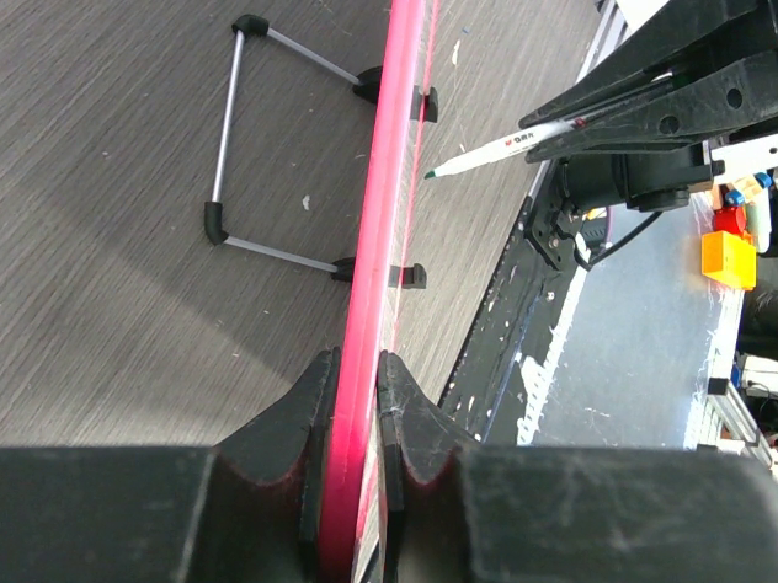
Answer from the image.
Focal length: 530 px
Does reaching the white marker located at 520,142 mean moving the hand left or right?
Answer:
For the white marker located at 520,142, it's right.
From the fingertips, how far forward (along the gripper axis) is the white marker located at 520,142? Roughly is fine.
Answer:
It's 16 cm.
